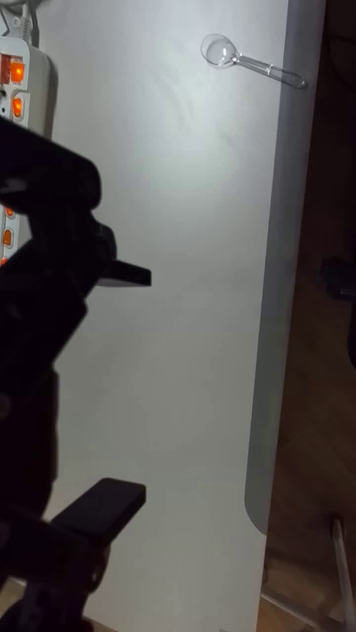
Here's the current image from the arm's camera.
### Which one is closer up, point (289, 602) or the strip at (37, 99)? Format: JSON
{"value": "strip at (37, 99)"}

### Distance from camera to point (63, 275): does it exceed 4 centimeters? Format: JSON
{"value": true}

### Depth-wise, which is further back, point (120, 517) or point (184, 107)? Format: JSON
{"value": "point (184, 107)"}

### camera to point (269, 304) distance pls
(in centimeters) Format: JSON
{"value_cm": 43.5}

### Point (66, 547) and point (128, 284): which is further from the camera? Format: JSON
{"value": "point (128, 284)"}

